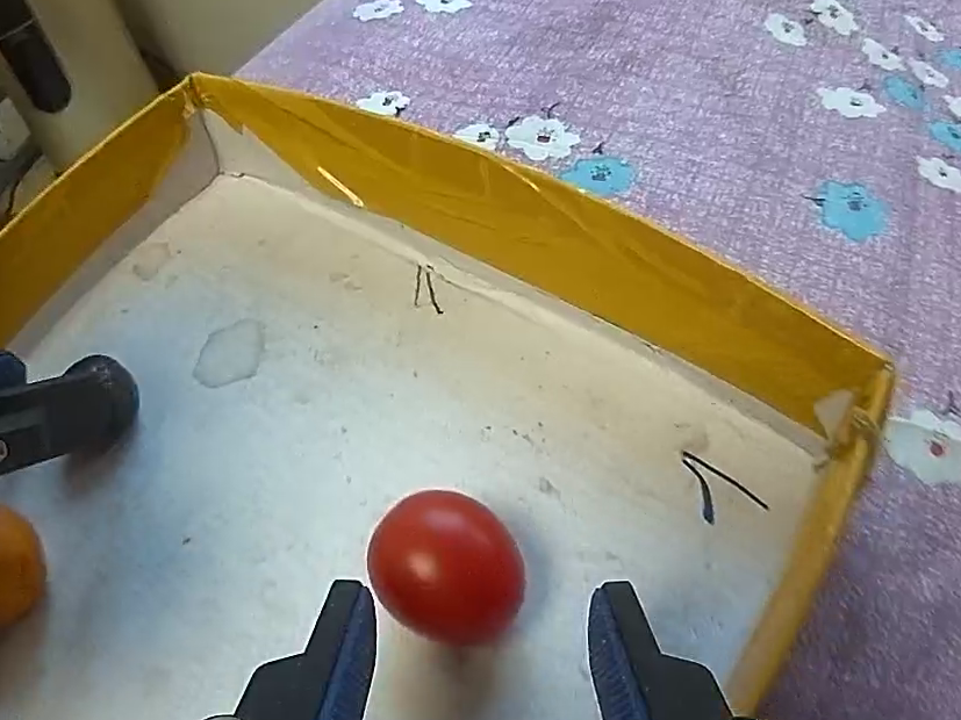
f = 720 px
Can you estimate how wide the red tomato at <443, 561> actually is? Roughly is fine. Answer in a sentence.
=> That'd be about 3 cm.
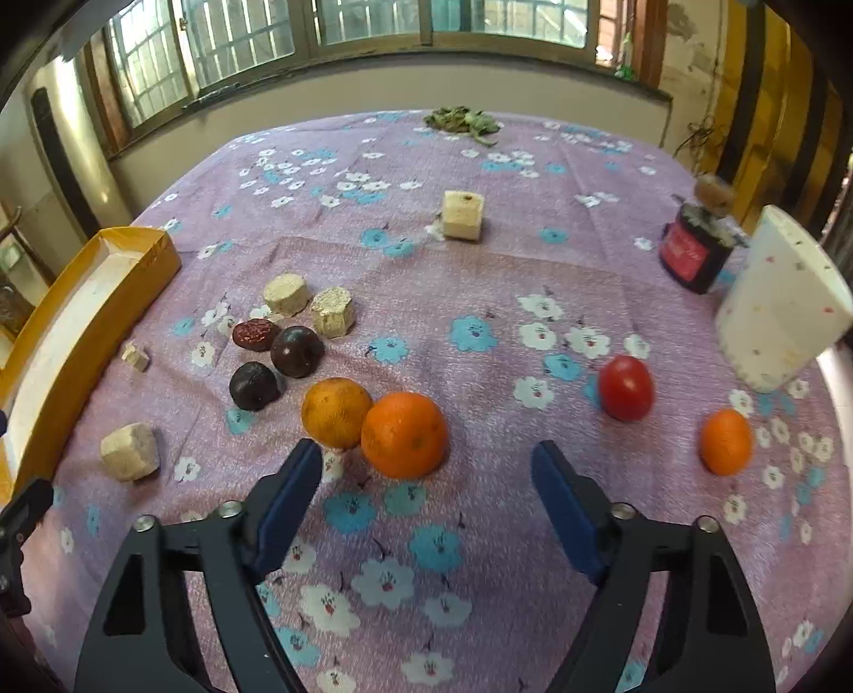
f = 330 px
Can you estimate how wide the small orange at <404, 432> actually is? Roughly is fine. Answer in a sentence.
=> That'd be about 3 cm.
